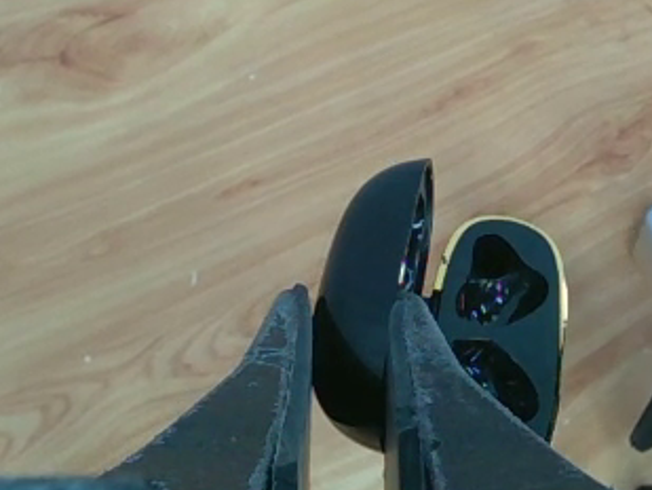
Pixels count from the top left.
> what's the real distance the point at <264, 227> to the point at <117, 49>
They're about 12.9 centimeters apart.
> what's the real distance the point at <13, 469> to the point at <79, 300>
They're about 8.1 centimeters apart.
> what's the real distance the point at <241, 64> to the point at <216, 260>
They're about 12.2 centimeters apart.
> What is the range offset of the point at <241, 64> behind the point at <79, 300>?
Something like 7.6 centimeters.
